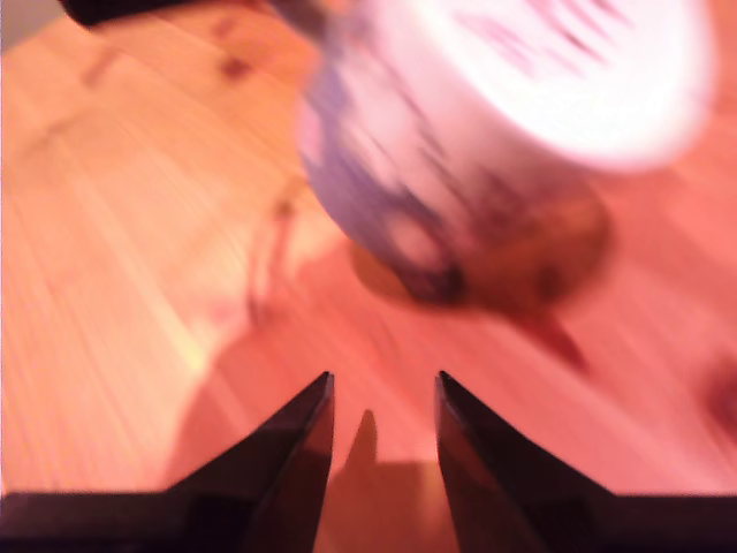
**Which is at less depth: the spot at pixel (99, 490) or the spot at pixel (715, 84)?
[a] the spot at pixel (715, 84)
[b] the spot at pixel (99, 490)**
[b]

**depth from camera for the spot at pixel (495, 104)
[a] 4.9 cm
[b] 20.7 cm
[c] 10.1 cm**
[c]

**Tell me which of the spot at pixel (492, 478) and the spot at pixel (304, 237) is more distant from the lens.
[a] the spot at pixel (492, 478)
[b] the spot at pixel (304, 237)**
[b]

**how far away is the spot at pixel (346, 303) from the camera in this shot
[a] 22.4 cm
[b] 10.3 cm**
[a]

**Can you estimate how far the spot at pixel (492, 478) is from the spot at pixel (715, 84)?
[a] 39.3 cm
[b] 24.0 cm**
[b]

